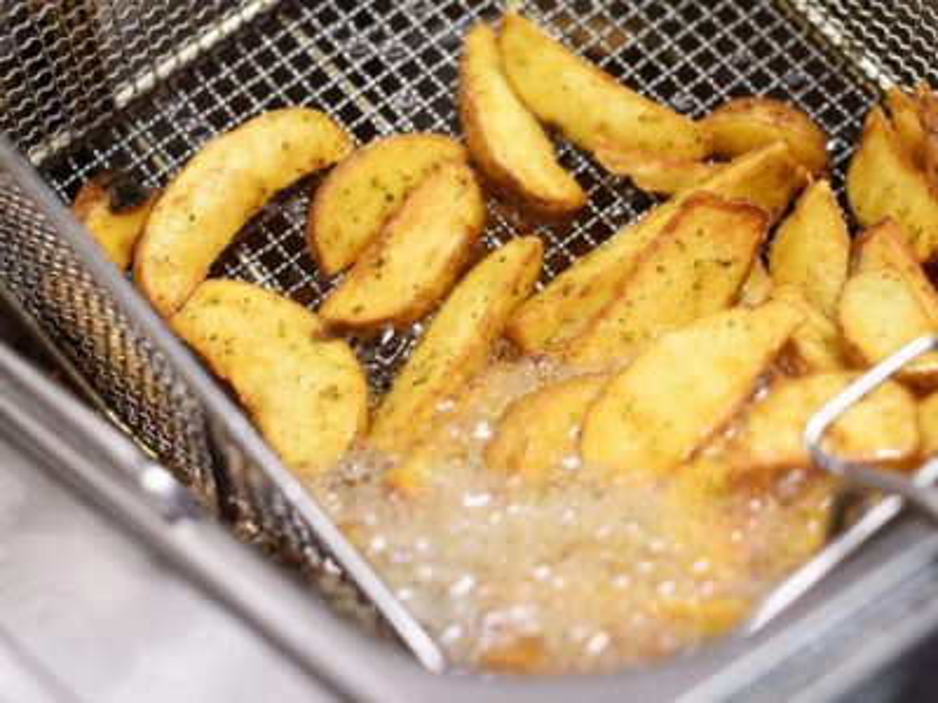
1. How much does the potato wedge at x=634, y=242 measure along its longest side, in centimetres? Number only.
7.8
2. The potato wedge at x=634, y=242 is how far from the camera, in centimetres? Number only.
55.3
